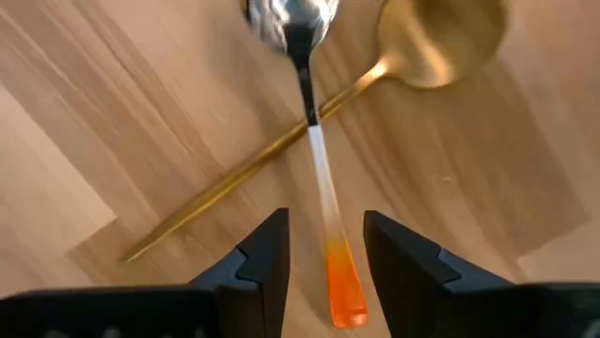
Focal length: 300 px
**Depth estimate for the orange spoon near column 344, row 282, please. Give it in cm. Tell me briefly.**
12.7 cm from the camera.

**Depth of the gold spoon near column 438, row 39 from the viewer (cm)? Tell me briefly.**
Approximately 10.6 cm.

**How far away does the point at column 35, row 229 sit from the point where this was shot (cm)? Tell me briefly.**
Approximately 13.2 cm.

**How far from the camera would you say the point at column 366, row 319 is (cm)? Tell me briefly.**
Somewhere near 13.1 cm.

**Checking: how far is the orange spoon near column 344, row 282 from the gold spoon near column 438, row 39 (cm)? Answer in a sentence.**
I get 9.9 cm.

